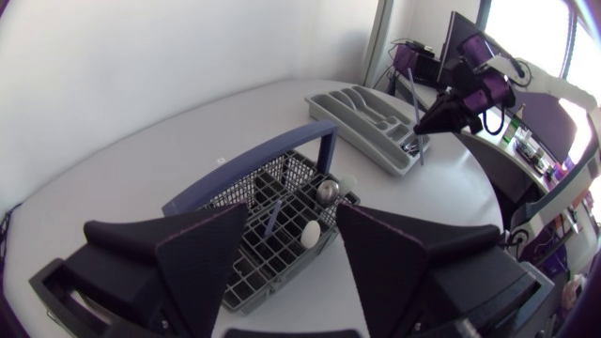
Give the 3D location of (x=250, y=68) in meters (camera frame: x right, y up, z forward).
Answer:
(-0.150, 0.310, 0.721)

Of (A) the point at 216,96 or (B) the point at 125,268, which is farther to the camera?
(A) the point at 216,96

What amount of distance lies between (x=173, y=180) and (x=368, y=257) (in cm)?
44.2

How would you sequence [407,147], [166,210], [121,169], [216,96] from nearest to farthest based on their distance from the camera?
1. [166,210]
2. [121,169]
3. [407,147]
4. [216,96]

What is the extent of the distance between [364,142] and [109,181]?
64.0 centimetres

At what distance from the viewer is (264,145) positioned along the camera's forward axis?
189 millimetres

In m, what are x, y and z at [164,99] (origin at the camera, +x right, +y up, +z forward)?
(-0.381, 0.163, 0.545)

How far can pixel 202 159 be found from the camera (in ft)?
1.53

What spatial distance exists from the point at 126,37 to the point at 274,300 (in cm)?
65.4

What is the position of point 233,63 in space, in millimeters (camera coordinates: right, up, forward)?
(-197, 304, 658)

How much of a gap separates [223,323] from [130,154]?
45.9 cm

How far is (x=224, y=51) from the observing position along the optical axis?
606 millimetres

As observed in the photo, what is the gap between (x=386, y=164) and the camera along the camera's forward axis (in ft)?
1.57

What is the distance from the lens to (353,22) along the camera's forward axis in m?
0.97

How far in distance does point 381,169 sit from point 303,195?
12.28 inches

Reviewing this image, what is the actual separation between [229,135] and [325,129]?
0.37 meters

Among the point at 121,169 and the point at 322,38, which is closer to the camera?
the point at 121,169

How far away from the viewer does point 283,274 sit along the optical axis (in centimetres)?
19.3

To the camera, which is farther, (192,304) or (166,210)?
(166,210)

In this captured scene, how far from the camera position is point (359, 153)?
1.781 ft

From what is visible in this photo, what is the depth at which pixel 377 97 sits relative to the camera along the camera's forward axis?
0.72 m

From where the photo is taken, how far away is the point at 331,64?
1.04m

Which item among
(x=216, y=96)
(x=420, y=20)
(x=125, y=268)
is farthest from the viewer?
(x=420, y=20)
